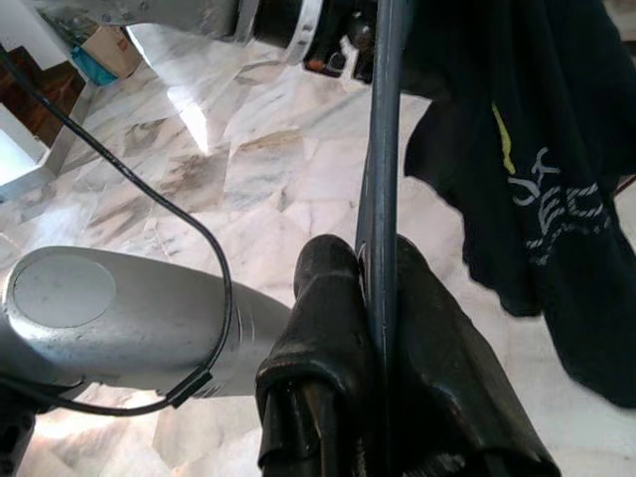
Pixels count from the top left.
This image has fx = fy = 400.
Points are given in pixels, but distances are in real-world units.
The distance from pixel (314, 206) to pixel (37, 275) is 92.2 centimeters.
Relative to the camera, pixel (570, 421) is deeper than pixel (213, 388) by 41.6 centimeters.
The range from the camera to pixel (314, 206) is 113.1 centimeters.
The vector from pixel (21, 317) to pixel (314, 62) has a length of 21.8 centimeters.
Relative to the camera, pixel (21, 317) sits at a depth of 21.7 centimeters.
